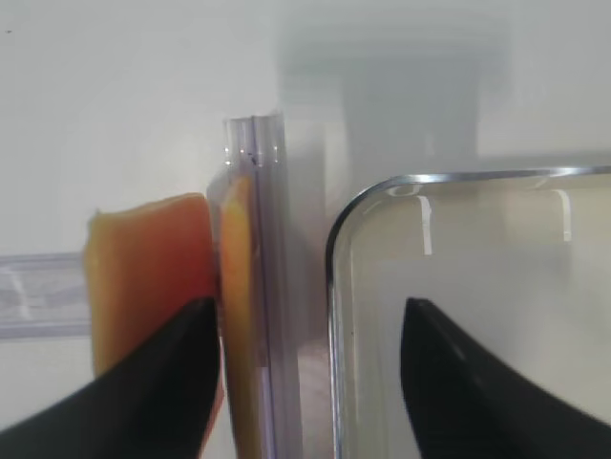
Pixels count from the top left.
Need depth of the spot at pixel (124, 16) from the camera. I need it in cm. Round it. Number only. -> 17
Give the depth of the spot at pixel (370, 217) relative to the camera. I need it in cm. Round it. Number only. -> 19
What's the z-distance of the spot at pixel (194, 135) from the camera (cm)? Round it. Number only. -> 18
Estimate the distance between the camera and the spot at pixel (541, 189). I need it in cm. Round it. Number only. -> 18
